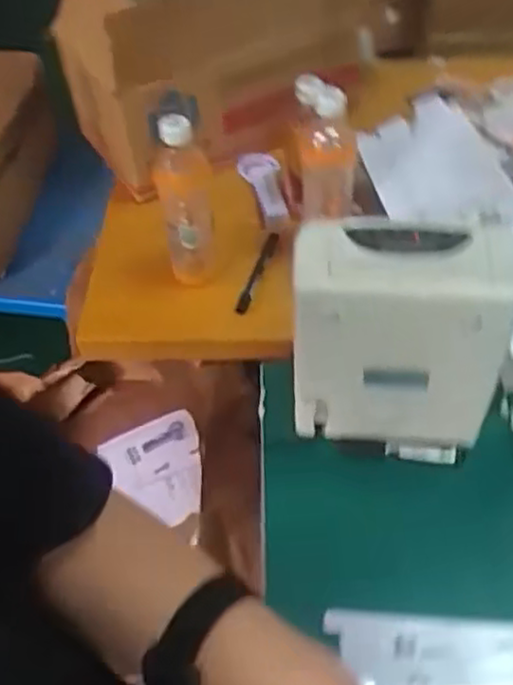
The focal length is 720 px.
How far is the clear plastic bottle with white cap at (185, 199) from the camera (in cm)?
86.0
